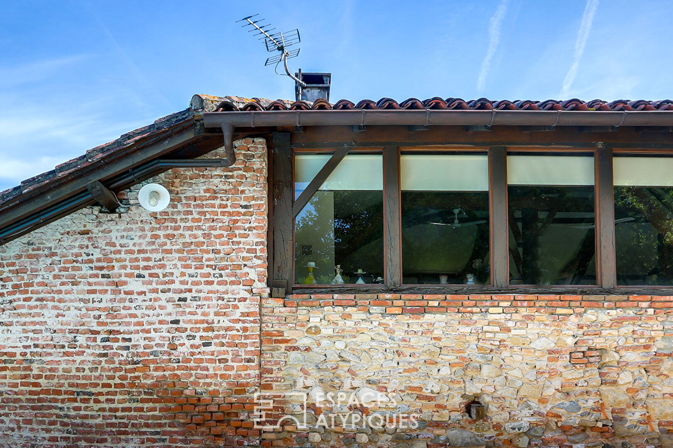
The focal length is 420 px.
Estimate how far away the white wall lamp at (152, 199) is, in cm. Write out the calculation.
Opposite edges: (138, 197), (170, 197)
Physical size: about 32.9 cm
Size in pixels = 170 - 138 = 32 px
Depth = focal length * physical size / size in pixels = 420 * 32.9 / 32 = 431.8 cm
